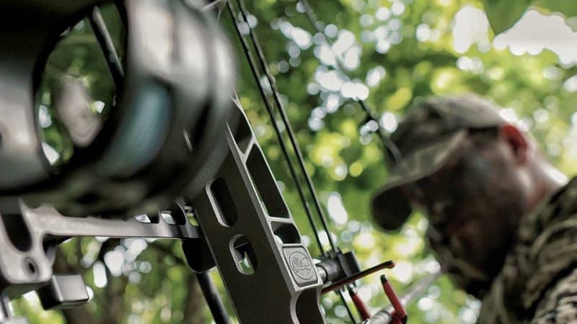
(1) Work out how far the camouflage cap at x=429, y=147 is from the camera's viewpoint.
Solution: Around 164.3 centimetres.
